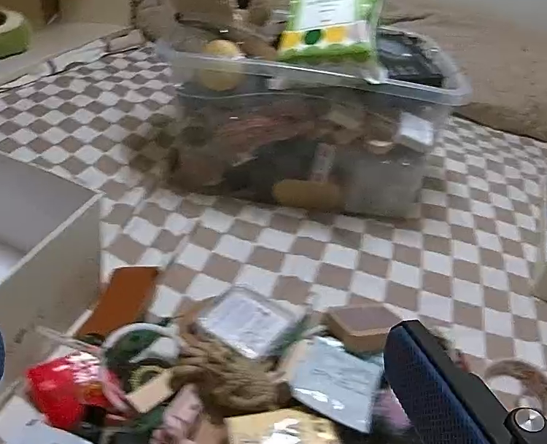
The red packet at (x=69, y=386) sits 30.4 cm from the camera.
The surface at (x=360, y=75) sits 45.0 cm from the camera.
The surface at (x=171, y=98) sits 79.3 cm from the camera.
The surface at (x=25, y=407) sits 29.4 cm from the camera.
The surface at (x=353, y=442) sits 29.5 cm from the camera.
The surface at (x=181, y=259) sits 48.2 cm from the camera.
